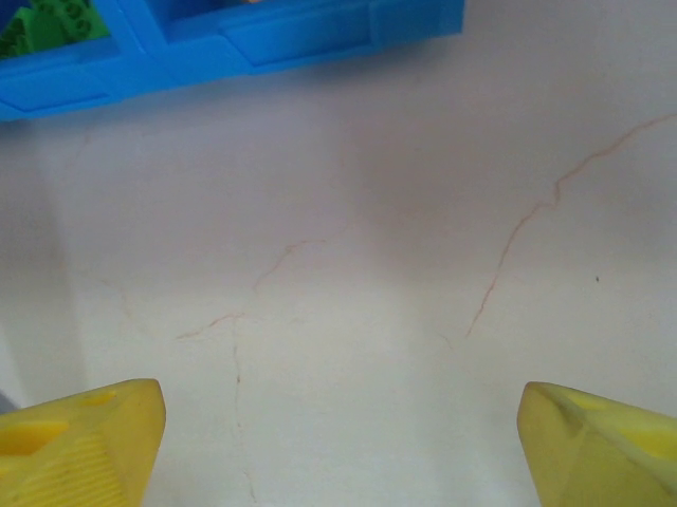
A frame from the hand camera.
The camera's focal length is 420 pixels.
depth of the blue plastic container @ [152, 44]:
19.7 cm
